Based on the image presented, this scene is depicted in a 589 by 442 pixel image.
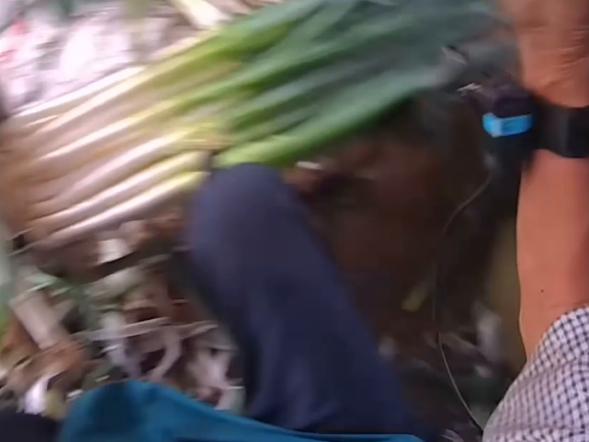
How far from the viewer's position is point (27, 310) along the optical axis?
661mm

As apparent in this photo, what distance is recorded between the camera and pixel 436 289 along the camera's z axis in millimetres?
909

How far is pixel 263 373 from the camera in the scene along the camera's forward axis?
0.44m

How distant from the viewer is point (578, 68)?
0.732 ft

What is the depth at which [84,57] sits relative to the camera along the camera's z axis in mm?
948

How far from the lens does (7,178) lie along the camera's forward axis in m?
0.52

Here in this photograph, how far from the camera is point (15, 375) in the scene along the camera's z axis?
0.63m
